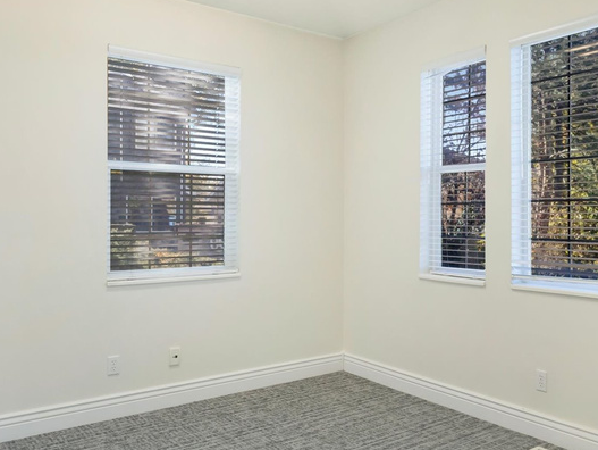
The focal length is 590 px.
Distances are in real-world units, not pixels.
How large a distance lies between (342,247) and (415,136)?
119 centimetres

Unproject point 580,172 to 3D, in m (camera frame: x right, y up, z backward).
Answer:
(1.54, 0.29, -3.05)

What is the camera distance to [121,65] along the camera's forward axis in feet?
12.9

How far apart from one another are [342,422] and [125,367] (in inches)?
55.6

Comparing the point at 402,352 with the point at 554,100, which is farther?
the point at 402,352

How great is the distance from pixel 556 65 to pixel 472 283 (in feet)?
4.62

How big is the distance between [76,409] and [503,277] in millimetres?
2659

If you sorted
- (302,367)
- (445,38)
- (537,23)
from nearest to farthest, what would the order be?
(537,23), (445,38), (302,367)

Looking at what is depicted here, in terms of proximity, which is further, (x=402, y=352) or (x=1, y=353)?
(x=402, y=352)

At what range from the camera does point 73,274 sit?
12.3 feet

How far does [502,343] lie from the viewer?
135 inches

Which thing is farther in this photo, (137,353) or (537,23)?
(137,353)

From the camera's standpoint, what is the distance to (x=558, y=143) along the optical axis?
3.18 metres

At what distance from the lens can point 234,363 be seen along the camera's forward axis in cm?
434

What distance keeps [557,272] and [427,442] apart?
1.20m

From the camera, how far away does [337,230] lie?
482 centimetres

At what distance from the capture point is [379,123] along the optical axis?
444cm

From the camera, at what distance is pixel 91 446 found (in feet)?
11.3

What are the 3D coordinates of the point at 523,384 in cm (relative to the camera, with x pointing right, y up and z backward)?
(130, -92, -329)

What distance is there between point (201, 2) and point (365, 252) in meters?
2.15

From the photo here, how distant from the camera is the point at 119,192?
3954 mm

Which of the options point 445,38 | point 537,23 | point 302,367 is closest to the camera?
point 537,23

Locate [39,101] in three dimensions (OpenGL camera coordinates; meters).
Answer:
(-1.47, 0.71, -3.64)
